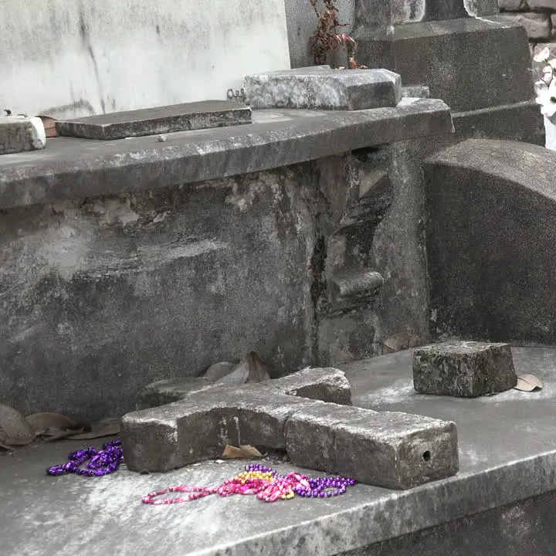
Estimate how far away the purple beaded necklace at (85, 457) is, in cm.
346.5
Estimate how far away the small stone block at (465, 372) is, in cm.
395.9
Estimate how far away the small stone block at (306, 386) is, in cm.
369.1
